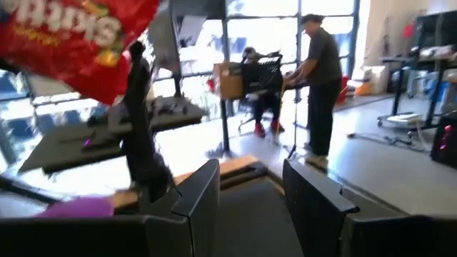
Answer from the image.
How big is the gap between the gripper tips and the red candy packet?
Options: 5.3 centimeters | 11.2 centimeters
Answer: 11.2 centimeters
